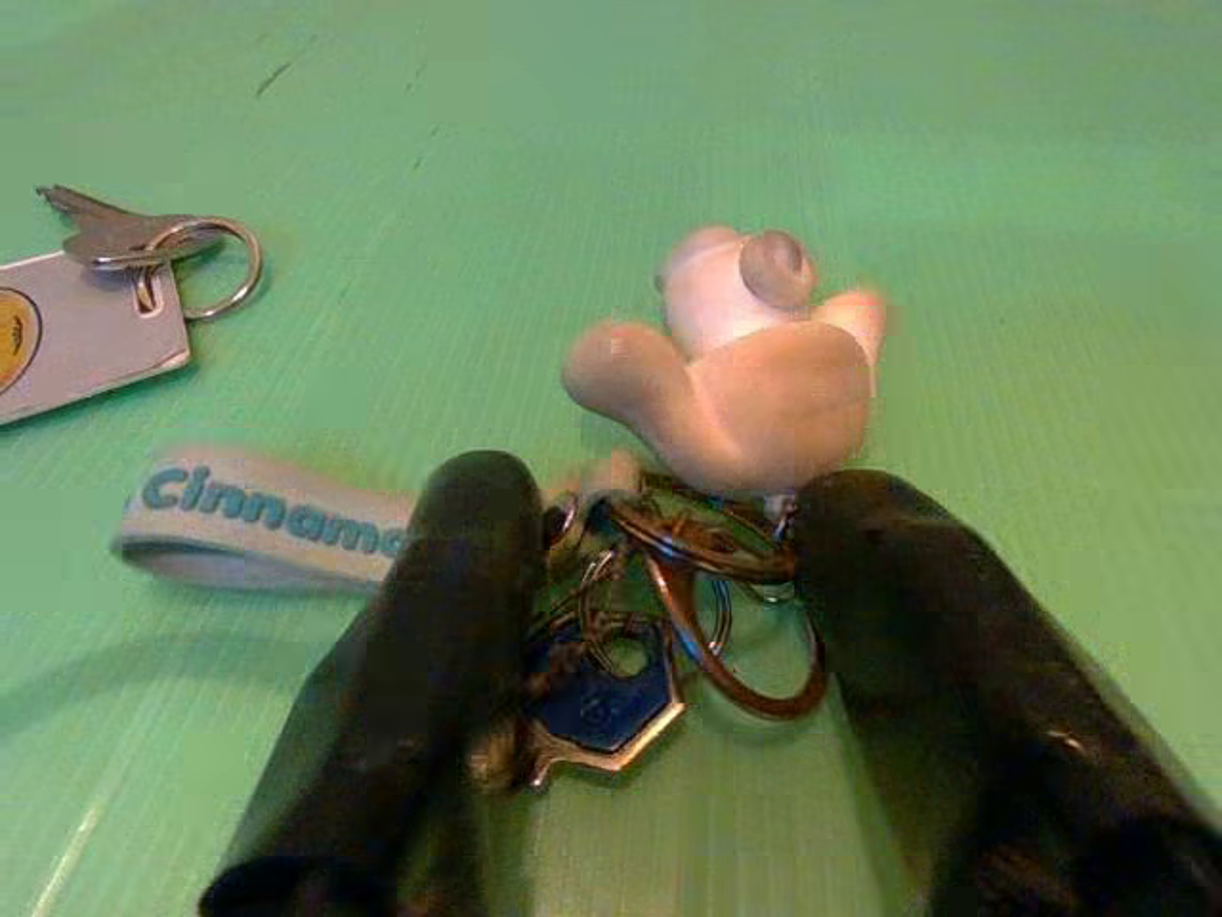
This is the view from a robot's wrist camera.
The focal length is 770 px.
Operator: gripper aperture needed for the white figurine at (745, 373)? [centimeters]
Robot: 3 centimeters.
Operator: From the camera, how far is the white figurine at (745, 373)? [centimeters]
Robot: 9 centimeters.
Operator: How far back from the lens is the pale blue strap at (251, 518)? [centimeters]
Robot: 10 centimeters.
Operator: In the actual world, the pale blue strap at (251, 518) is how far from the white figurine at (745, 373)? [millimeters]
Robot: 64 millimeters.
